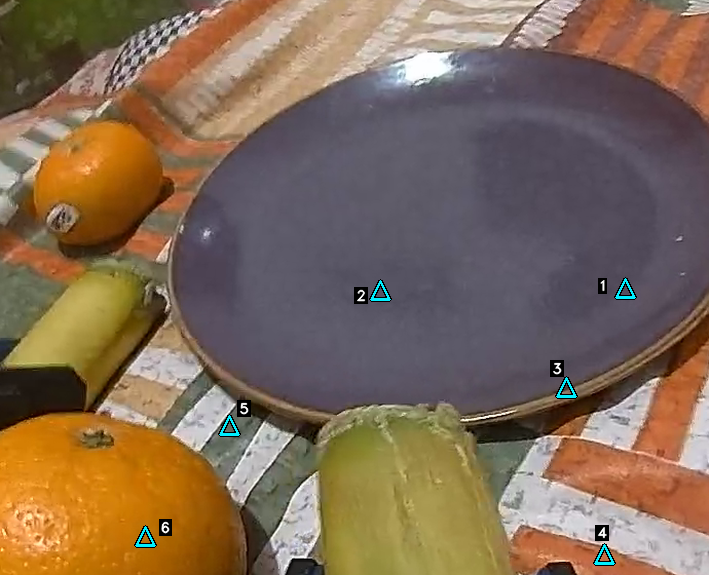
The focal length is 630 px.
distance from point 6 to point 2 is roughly four inches
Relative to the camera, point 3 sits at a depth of five inches.
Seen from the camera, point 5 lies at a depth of seven inches.
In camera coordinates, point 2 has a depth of eight inches.
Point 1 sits seven inches from the camera.
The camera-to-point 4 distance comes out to five inches.
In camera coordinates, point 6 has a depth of four inches.
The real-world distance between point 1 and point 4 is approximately three inches.
